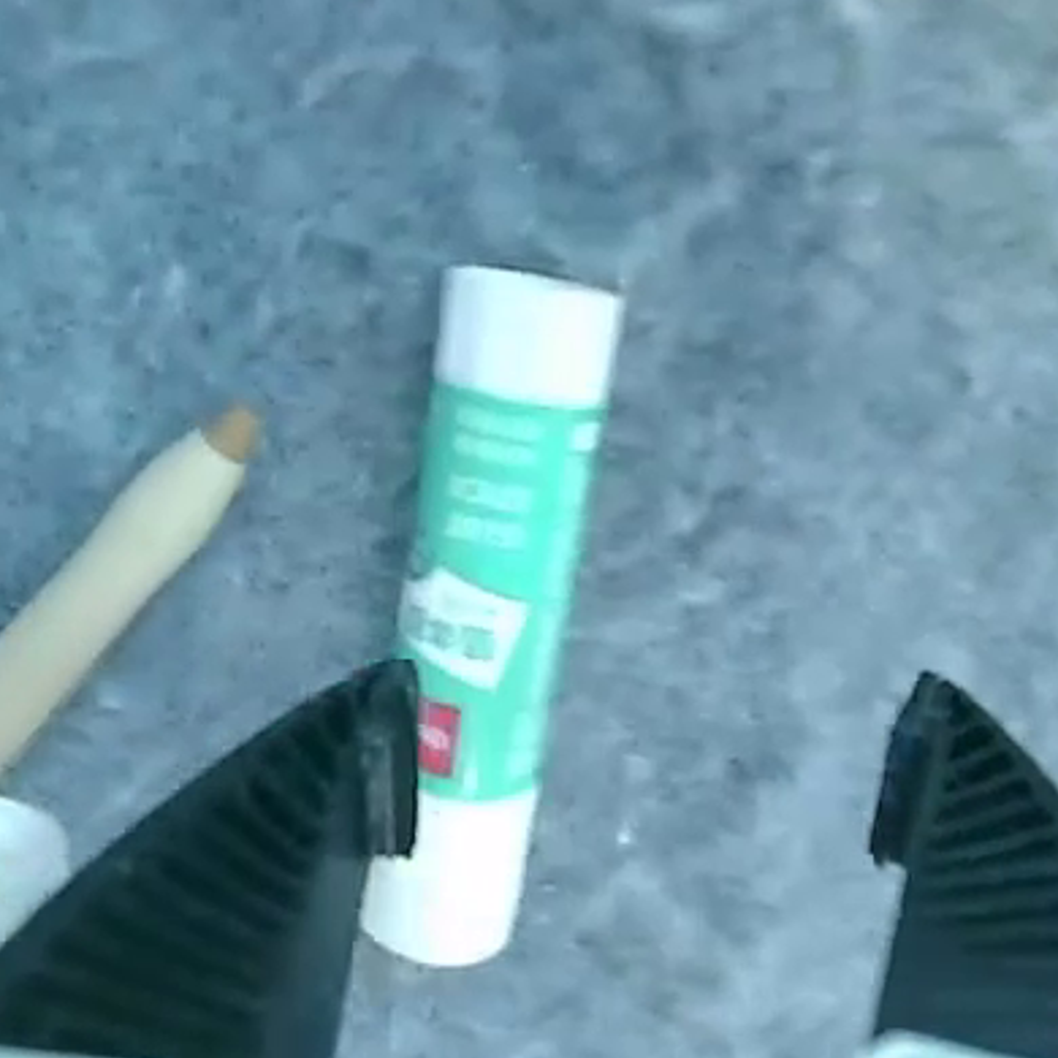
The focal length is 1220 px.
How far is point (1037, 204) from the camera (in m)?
0.141
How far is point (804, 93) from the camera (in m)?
0.139
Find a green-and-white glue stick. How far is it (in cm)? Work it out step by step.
Location: (497, 573)
Opposite edges: (422, 961), (536, 276)
Size in pixels = √((536 − 422)² + (961 − 276)²) = 694 px
Real size ≈ 8.3 cm
Distance = focal length × real size ÷ size in pixels = 1220 × 8.3 ÷ 694 = 14.6 cm
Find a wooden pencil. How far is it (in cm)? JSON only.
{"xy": [80, 600], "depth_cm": 14.6}
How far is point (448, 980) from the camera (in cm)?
16.4
